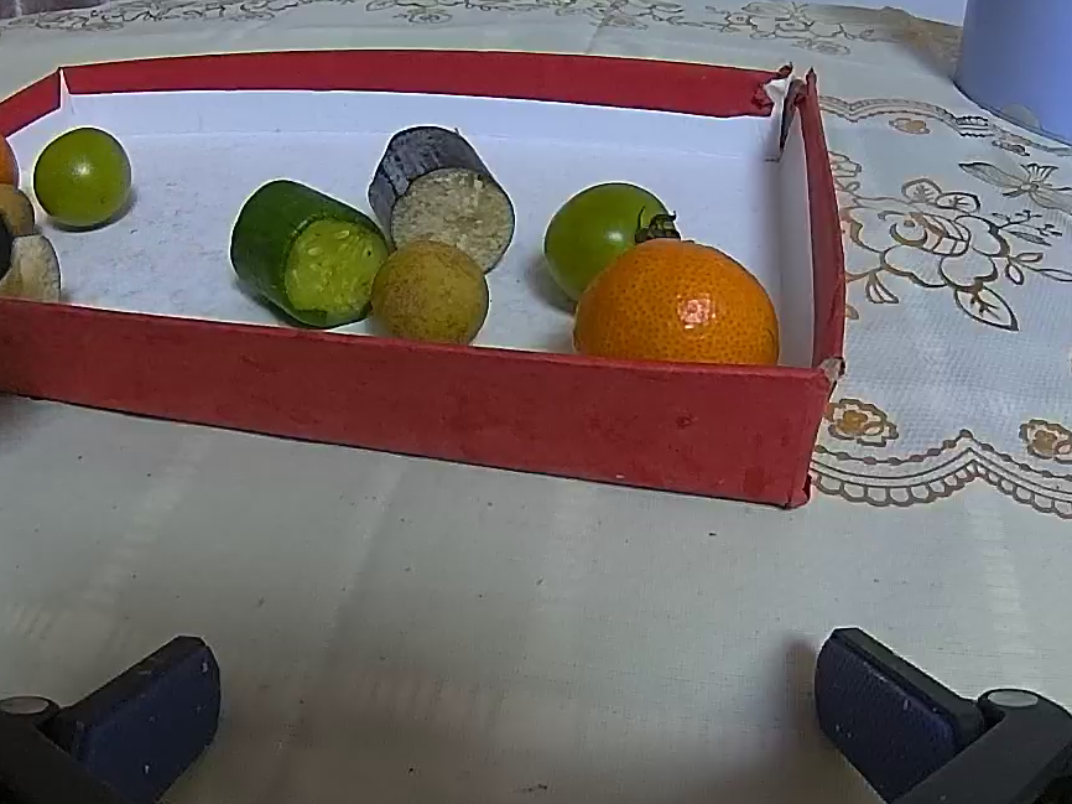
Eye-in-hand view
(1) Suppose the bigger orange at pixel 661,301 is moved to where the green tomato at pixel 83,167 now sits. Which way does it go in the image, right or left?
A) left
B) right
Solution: A) left
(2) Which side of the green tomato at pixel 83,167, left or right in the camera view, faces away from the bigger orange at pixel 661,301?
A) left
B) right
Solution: A) left
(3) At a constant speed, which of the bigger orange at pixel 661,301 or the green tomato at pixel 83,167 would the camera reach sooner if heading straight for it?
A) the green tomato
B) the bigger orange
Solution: B) the bigger orange
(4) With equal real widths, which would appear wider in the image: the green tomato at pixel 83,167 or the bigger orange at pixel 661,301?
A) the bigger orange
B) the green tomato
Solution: A) the bigger orange
